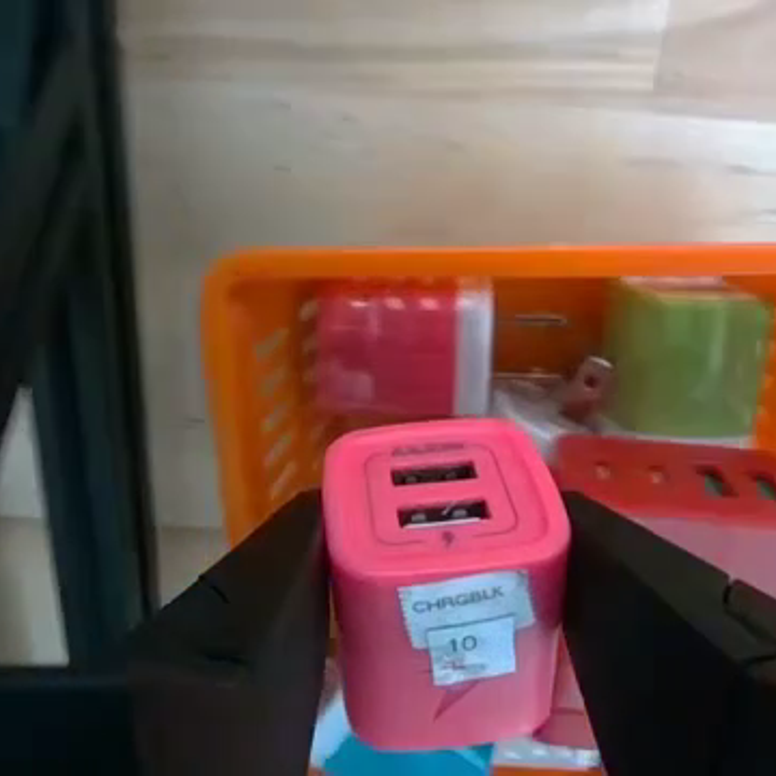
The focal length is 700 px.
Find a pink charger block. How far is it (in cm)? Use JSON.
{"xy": [447, 524], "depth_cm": 8.8}
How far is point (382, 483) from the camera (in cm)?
9.4
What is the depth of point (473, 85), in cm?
14.0
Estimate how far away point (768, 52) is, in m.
0.133
